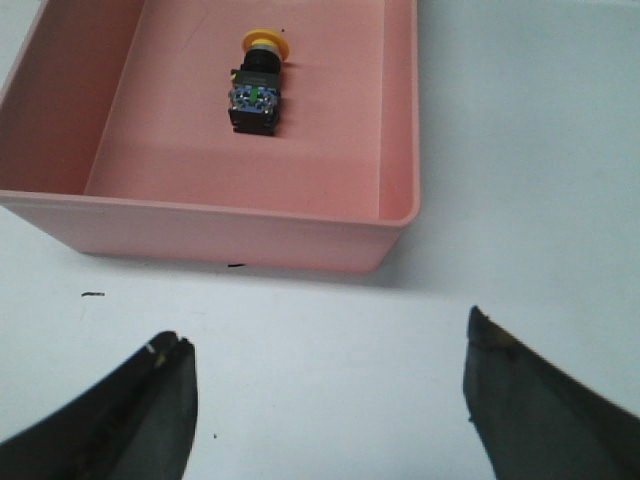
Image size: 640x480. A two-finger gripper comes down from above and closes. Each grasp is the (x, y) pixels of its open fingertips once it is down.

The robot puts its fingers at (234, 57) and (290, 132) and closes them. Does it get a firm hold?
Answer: Yes

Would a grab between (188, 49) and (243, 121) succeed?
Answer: No

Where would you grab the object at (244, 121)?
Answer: [[222, 89], [295, 98]]

